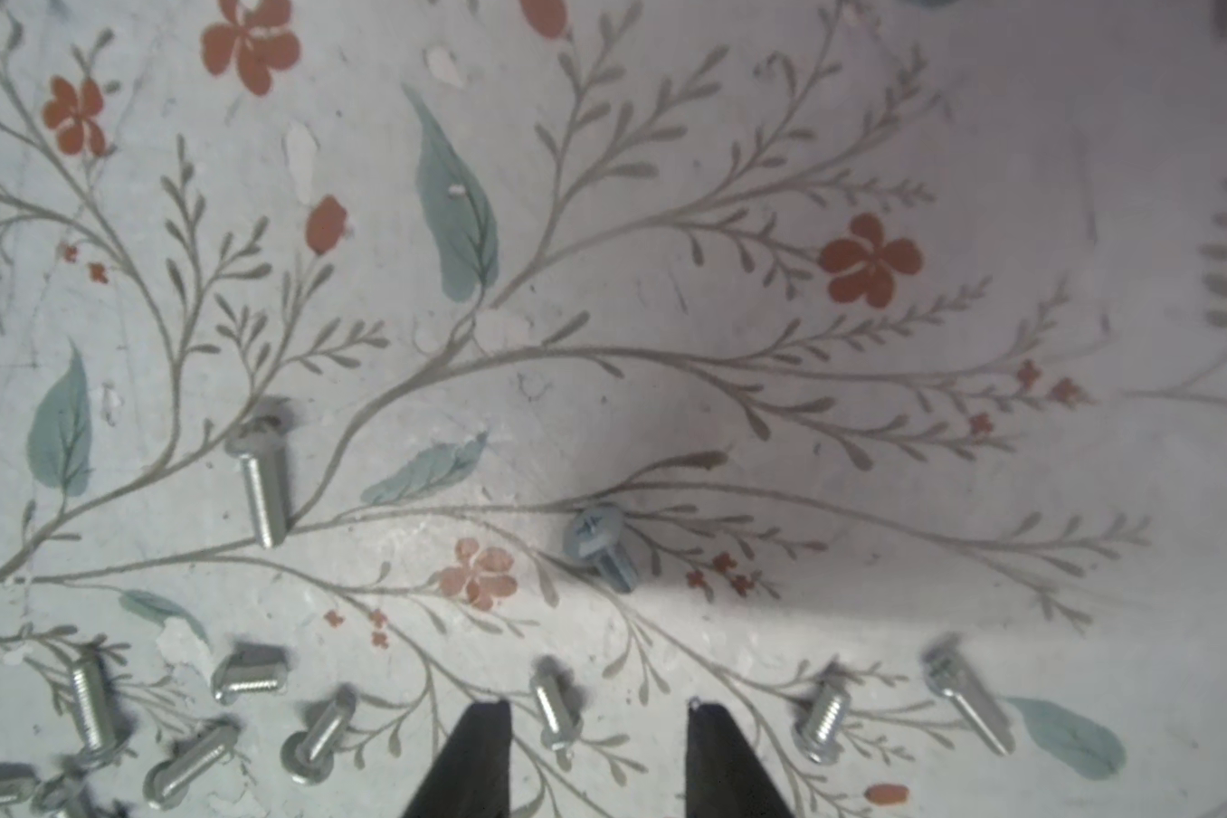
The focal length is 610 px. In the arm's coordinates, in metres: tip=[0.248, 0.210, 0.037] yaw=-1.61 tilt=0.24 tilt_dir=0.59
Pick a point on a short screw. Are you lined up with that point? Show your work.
Short screw: pixel (309, 751)
Where the gripper would land: (617, 629)
Offset right in the picture ≈ -0.065 m
Offset up in the picture ≈ -0.030 m
Picture right, in the arm's axes = (cos(yaw), sin(yaw)) = (cos(-1.61), sin(-1.61)) = (-0.039, -0.999)
Picture up, in the arm's axes = (-sin(yaw), cos(yaw)) = (0.999, -0.039)
Move = offset right × picture right + offset up × picture up = -0.065 × (-0.039, -0.999) + (-0.030) × (0.999, -0.039) = (-0.027, 0.066) m
Goal = tip + move = (0.248, 0.210) + (-0.027, 0.066) = (0.221, 0.276) m
Distance to move = √((-0.027)² + 0.066²) = 0.071 m
Lined up (within 0.02 m)? 0.071 ≥ 0.02, so no
